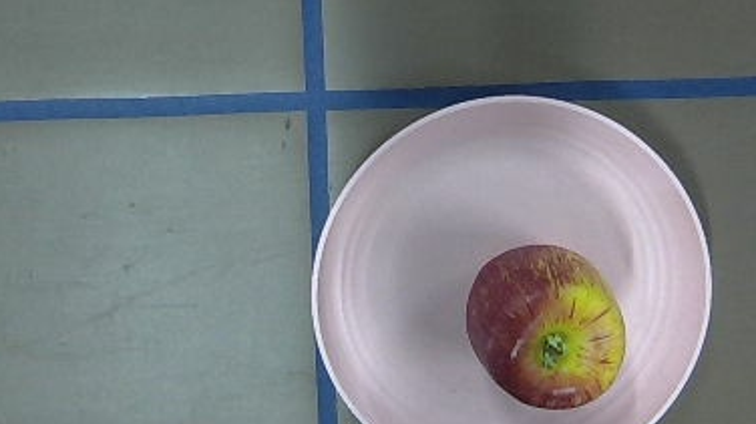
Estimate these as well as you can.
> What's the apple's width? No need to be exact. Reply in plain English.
Around 7 centimetres across.
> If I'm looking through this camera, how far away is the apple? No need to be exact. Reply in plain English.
41 centimetres.
